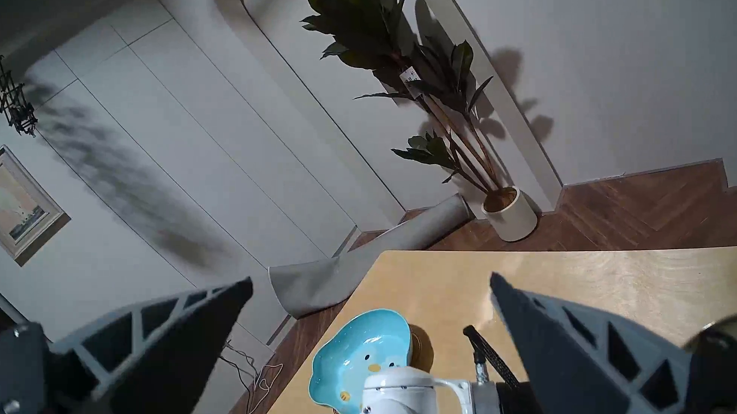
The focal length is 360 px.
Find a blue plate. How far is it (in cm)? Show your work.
Location: (371, 344)
Opposite edges: (318, 403), (402, 317)
Size in the image = sqrt((402 - 318)^2 + (403 - 317)^2) = 120 px
Physical size: about 23.0 cm
Depth = focal length * physical size / size in the image = 360 * 23.0 / 120 = 69.0 cm
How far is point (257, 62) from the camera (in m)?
2.378
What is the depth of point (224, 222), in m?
2.490
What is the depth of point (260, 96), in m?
2.602
